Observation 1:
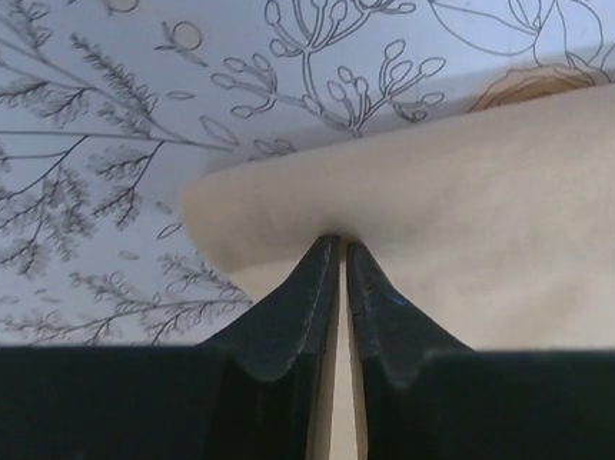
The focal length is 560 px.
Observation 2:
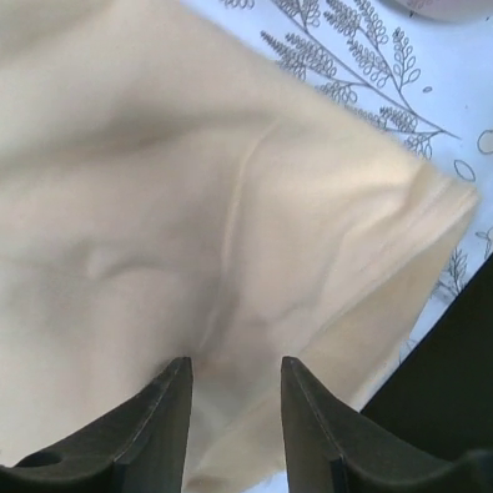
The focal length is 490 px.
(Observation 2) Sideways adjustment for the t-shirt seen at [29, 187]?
Left: 2.3 inches
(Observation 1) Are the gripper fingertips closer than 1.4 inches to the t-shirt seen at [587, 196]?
No
